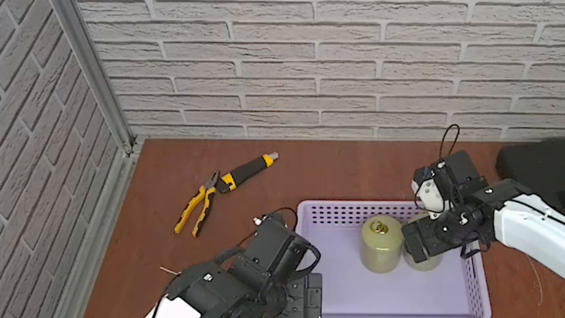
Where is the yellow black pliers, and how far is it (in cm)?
(207, 189), 111.4 cm
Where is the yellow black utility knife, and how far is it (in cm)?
(228, 181), 112.8 cm
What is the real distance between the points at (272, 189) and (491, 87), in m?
0.537
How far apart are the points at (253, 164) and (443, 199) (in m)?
0.533
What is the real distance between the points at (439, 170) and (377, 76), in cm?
42.8
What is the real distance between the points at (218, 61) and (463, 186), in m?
0.630
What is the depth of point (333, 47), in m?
1.067
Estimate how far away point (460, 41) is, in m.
1.064
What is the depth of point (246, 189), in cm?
114.4
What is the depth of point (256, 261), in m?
0.590
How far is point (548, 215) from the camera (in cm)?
62.7
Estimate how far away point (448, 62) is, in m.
1.101
